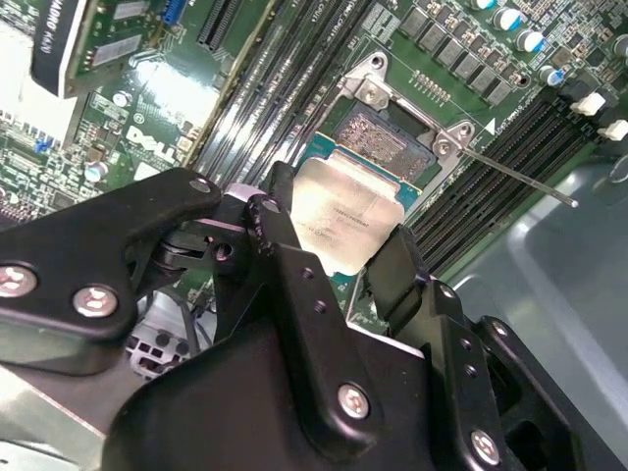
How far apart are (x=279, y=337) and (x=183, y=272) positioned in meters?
0.040

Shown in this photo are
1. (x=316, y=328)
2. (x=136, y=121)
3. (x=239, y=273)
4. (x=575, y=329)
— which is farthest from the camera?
(x=136, y=121)

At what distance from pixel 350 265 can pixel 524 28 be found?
12.9 cm

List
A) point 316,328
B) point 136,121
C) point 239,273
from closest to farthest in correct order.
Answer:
point 316,328 → point 239,273 → point 136,121

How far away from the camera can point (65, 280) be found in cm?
6.0

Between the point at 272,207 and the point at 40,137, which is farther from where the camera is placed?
the point at 40,137

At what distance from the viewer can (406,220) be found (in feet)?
0.738

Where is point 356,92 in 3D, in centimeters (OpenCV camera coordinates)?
(2.1, -6.6, 18.1)

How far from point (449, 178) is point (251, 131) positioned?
4.26 inches

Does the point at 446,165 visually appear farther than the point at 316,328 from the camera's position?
Yes

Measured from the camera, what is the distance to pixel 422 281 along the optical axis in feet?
0.411

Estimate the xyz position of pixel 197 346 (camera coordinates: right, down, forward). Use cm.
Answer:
(-6.9, 6.9, 23.4)

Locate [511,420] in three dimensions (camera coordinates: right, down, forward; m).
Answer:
(0.049, 0.046, 0.094)

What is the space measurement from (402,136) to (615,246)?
0.108m

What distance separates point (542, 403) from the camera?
0.091 metres

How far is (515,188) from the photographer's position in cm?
21.1

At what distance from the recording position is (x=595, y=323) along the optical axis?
16.2cm

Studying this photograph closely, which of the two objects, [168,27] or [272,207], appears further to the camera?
[168,27]

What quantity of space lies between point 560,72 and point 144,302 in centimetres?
28.6

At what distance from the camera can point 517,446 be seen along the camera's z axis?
0.298ft

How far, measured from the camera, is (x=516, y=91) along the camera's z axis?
18.4 cm

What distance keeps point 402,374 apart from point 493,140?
0.514 feet

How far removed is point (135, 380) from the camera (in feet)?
0.203
